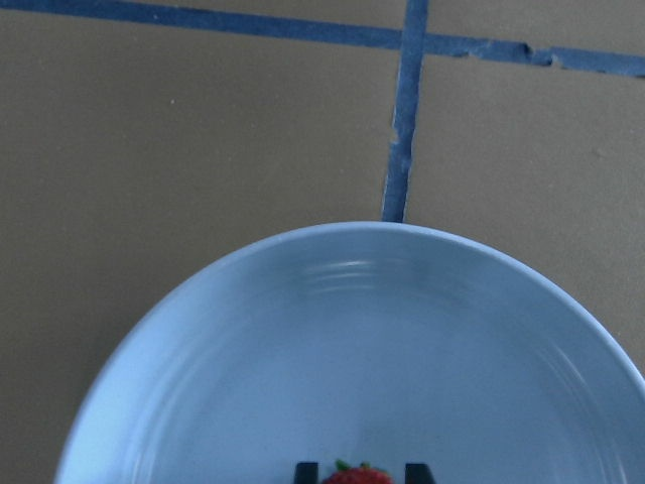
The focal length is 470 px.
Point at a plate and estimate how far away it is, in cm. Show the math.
Location: (253, 353)
Edges: (114, 353), (625, 353)
Apparent size = 625 − 114 = 511 px
Physical size ≈ 18.0 cm
Distance = focal length × physical size / apparent size = 470 × 18.0 / 511 = 16.6 cm
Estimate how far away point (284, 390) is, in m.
0.173
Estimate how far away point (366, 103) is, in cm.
19.4
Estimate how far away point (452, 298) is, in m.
0.173
